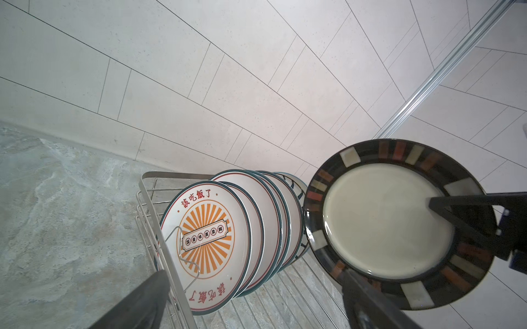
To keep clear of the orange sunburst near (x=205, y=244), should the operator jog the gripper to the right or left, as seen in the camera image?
Right
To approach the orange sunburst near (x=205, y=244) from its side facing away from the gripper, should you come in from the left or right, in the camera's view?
Left
